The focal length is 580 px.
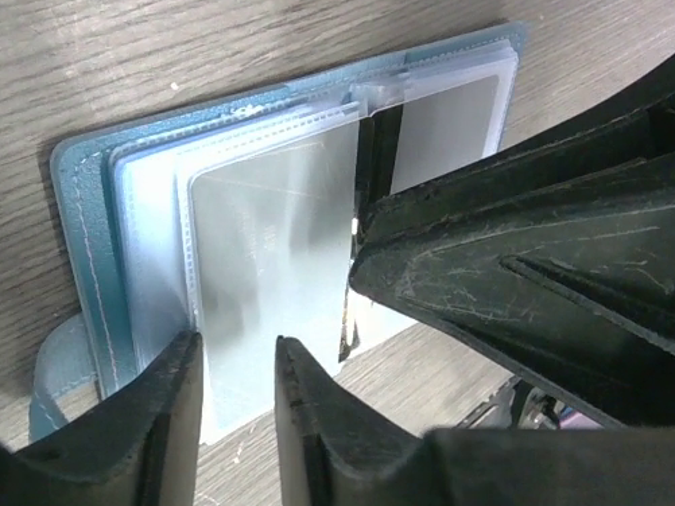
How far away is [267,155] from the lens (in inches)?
5.50

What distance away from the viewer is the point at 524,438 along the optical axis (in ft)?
0.119

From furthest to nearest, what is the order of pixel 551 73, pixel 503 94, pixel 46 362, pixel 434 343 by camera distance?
pixel 434 343
pixel 551 73
pixel 503 94
pixel 46 362

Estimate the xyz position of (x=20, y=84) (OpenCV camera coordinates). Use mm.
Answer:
(-55, -30, 95)

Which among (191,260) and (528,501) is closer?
(528,501)

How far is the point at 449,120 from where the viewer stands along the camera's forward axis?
0.187m

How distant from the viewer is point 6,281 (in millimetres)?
109

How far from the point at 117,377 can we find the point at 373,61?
4.16 inches

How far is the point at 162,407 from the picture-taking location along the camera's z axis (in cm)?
8.8

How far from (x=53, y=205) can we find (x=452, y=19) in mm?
126

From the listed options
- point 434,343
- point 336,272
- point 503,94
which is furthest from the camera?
point 434,343

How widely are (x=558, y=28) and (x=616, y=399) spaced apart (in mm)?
138

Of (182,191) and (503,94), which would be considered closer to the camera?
(182,191)

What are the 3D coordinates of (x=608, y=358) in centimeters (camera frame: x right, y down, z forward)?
(6.4, 2.5, 14.9)

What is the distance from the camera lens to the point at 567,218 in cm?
13.1

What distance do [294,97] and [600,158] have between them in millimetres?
76

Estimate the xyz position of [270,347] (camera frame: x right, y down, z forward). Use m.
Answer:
(-0.021, 0.029, 0.175)

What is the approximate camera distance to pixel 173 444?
0.077 m

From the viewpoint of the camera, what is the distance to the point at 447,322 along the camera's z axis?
15.1 centimetres

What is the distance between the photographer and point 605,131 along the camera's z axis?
0.500 feet

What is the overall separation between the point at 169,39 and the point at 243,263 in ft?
0.194

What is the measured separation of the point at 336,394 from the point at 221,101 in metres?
0.070

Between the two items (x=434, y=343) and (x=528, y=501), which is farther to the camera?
(x=434, y=343)
